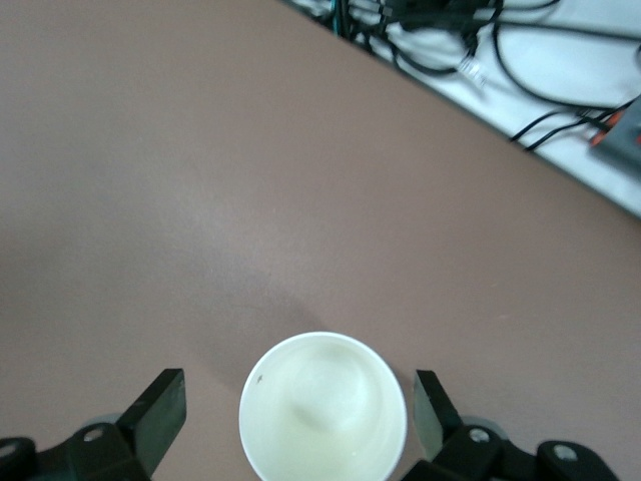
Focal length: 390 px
The cup located at (x=323, y=411): nearer than 20 centimetres to the end effector's fingertips?
[a] No
[b] Yes
[b] Yes
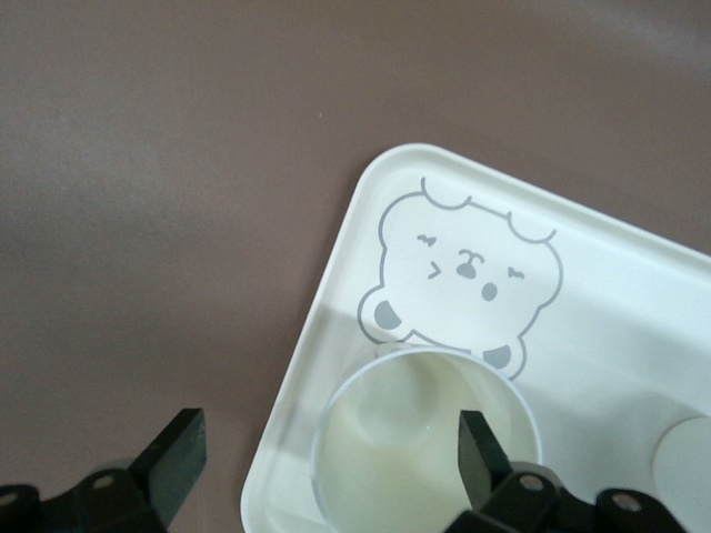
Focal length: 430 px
The tray located at (x=622, y=290): nearer than 30 centimetres to the end effector's fingertips?
[a] No
[b] Yes
[b] Yes
